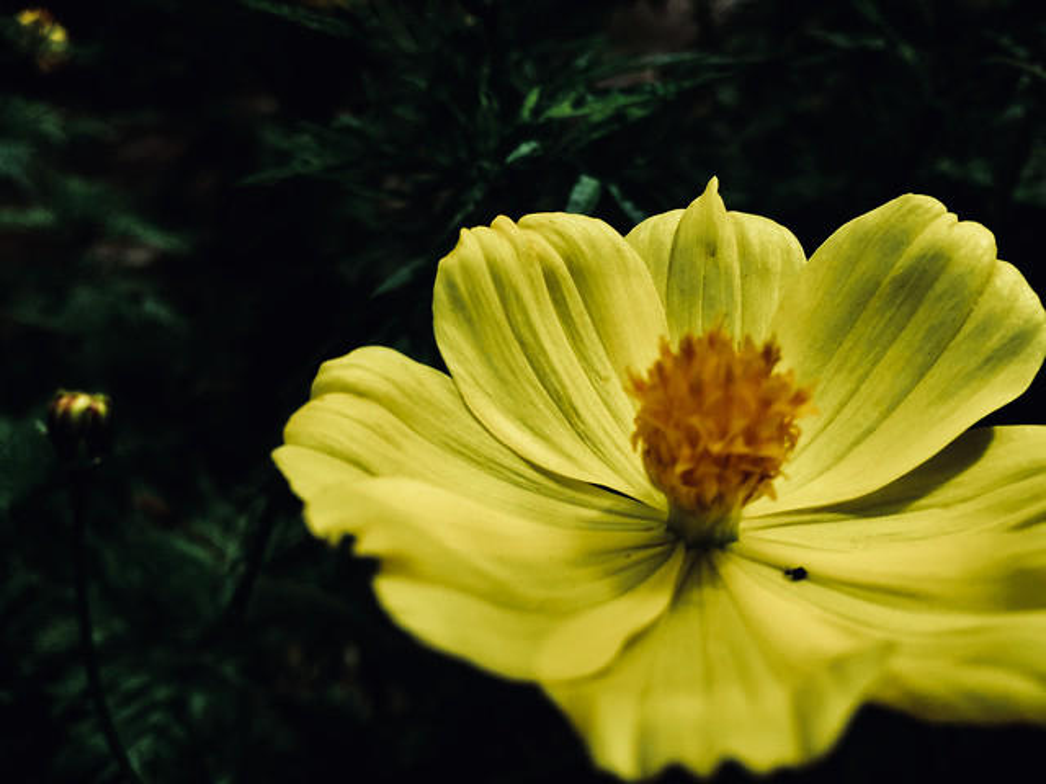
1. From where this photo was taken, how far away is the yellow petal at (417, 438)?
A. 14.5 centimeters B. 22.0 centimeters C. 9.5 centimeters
C. 9.5 centimeters
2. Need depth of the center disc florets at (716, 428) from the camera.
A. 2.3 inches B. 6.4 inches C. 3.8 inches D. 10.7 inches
C. 3.8 inches
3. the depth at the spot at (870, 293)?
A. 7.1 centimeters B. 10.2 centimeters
B. 10.2 centimeters
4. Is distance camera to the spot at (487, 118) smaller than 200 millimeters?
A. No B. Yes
B. Yes
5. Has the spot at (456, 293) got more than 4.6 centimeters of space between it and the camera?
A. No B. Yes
B. Yes
